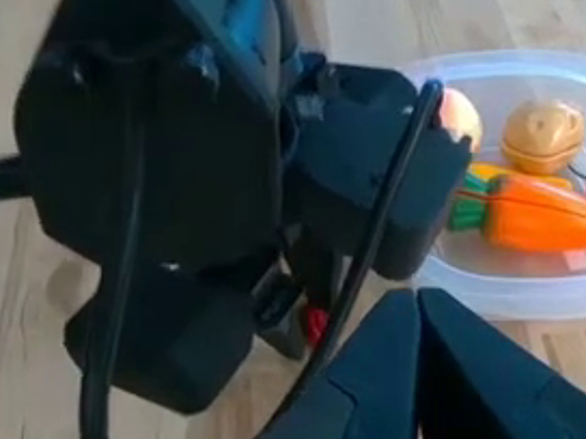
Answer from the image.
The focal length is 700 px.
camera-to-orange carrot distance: 36.1 cm
